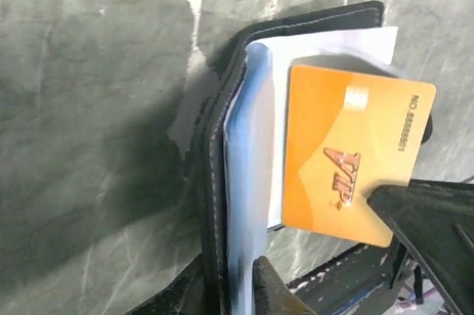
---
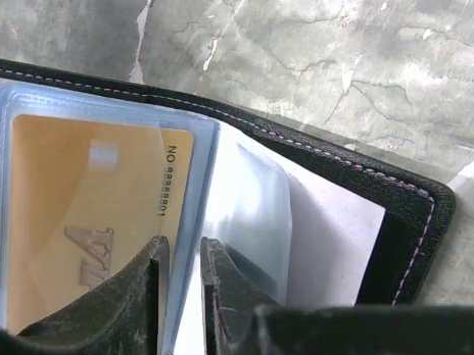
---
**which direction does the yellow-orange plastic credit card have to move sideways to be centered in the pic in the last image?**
Right.

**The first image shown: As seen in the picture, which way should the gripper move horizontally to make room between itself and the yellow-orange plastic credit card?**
Left.

